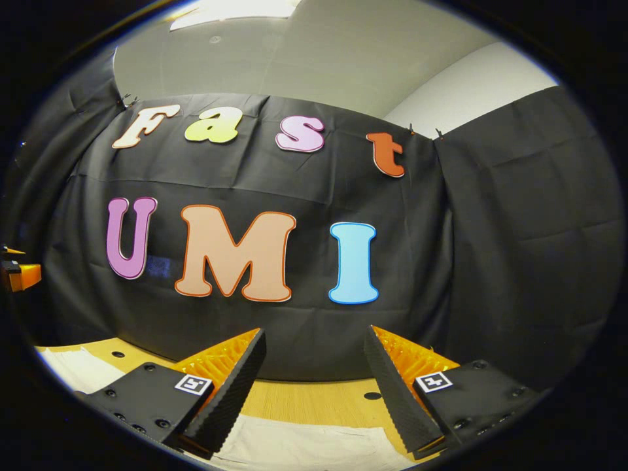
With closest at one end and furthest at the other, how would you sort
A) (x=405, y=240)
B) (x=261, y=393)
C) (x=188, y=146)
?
1. (x=261, y=393)
2. (x=188, y=146)
3. (x=405, y=240)

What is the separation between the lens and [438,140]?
1.042 metres

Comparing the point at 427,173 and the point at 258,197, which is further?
the point at 427,173

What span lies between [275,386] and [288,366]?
0.097 metres

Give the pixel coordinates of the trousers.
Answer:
[314, 448]

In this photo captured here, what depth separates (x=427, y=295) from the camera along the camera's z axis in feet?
2.412

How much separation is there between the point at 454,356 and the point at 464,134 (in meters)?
1.332

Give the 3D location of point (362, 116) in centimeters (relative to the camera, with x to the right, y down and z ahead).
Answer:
(23.9, -67.1, 86.5)

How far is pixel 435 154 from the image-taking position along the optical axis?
1.019 meters

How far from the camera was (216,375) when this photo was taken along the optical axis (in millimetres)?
74

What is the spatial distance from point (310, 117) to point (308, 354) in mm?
1020

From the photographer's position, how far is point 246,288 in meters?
0.572

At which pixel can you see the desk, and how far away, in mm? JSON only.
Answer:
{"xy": [314, 399], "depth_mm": 449}

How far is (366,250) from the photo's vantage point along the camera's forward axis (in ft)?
2.253

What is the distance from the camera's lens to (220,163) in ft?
2.054

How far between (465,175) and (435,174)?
0.175 meters

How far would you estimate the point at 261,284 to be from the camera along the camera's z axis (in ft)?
1.917

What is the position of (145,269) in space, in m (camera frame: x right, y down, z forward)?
(-0.527, 0.115, 0.494)

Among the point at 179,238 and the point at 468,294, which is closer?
the point at 179,238
